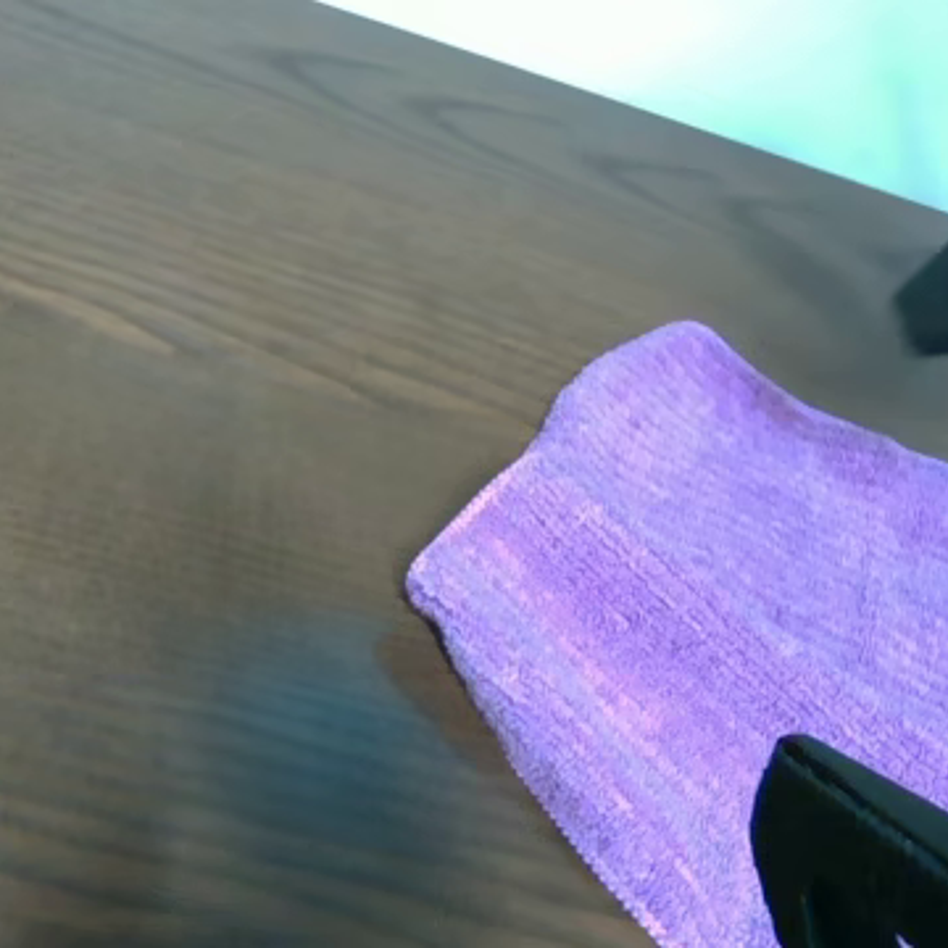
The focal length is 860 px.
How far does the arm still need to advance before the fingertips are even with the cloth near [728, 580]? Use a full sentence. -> The axial distance from the jaws to the cloth near [728, 580] is 191 mm.
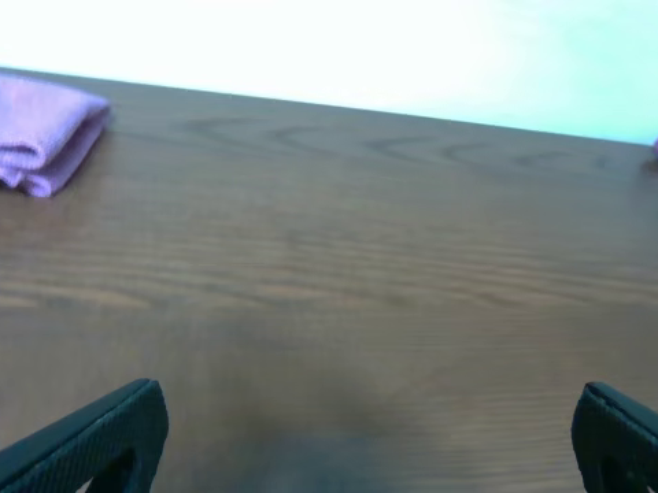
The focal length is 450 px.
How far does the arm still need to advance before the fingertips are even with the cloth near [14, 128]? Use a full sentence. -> The axial distance from the jaws to the cloth near [14, 128] is 260 mm.
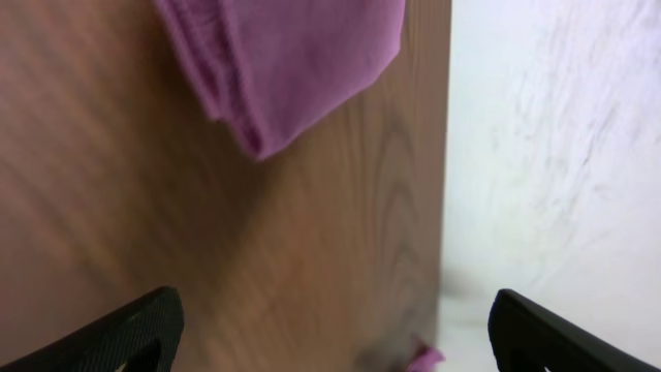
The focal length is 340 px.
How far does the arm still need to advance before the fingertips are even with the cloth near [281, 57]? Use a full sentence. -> The axial distance from the jaws to the cloth near [281, 57] is 100 mm.
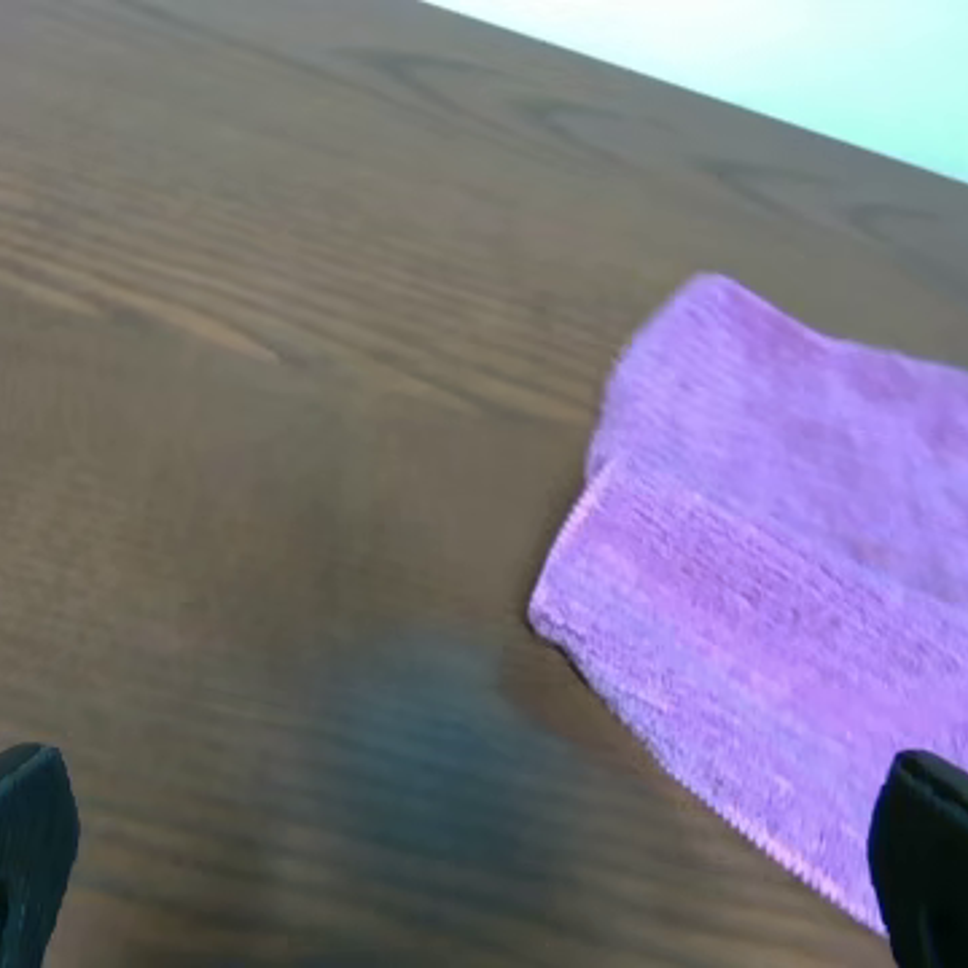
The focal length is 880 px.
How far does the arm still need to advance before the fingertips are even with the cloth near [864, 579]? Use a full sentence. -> The axial distance from the jaws to the cloth near [864, 579] is 200 mm.
